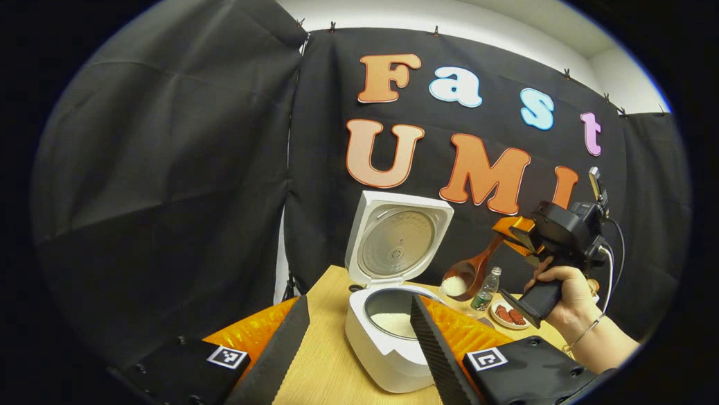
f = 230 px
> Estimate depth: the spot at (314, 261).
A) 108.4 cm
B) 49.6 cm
A) 108.4 cm
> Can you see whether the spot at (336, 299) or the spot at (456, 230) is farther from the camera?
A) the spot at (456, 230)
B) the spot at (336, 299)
A) the spot at (456, 230)
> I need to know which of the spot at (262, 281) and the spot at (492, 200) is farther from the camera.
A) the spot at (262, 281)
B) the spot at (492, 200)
A) the spot at (262, 281)
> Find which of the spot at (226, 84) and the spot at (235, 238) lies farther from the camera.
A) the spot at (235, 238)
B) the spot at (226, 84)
A) the spot at (235, 238)
